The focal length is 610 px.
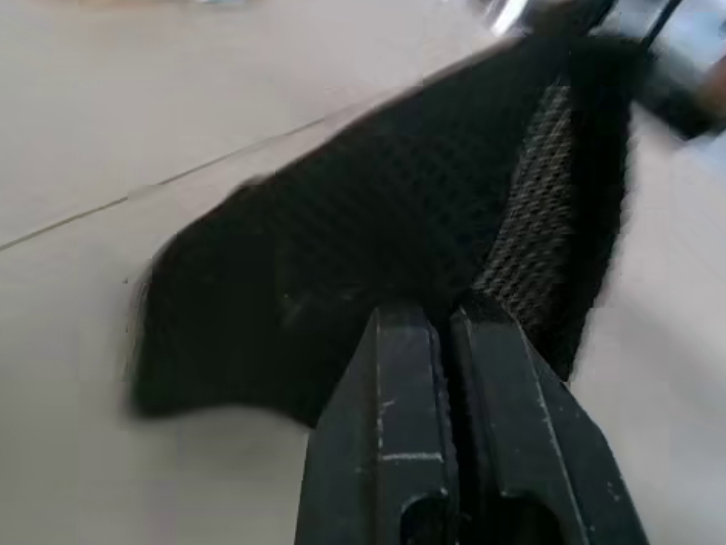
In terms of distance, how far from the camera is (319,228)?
0.118m

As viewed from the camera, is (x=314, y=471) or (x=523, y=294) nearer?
(x=314, y=471)

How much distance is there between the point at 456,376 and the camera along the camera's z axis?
0.246 ft

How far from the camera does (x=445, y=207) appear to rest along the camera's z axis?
4.16 inches

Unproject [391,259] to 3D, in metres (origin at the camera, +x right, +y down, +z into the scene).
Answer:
(0.005, -0.002, 0.107)

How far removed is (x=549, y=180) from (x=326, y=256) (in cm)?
4.4

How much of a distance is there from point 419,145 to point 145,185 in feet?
0.554

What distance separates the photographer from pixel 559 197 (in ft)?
0.366

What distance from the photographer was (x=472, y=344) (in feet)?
0.251

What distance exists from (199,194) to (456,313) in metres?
0.193

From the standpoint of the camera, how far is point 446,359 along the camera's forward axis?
8.1cm

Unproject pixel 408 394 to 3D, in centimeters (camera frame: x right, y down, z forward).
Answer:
(0.5, 1.4, 6.8)

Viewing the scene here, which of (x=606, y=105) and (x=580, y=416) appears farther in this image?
(x=606, y=105)

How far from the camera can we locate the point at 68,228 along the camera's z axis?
0.219m

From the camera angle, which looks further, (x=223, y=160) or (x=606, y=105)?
(x=223, y=160)

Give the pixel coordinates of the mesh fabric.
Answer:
[389, 227]

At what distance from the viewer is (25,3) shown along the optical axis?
0.963 feet
